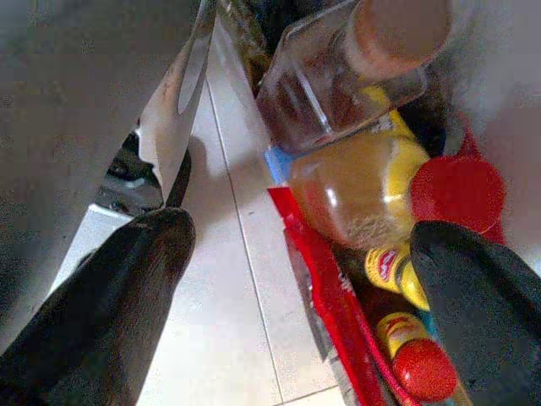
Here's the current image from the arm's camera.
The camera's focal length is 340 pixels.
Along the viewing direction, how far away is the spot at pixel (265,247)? That's 23.1 inches.
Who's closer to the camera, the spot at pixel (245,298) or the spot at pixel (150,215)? It looks like the spot at pixel (150,215) is nearer.
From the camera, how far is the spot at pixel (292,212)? Maybe 10.5 inches.
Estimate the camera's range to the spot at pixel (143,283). Looks like 2.6 inches.
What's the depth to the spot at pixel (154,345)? It's roughly 3.0 inches from the lens.
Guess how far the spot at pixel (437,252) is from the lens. It's 3.4 inches away.
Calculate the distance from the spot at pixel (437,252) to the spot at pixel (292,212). Close to 7.2 inches.
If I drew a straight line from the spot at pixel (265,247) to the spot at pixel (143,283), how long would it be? Close to 20.7 inches.
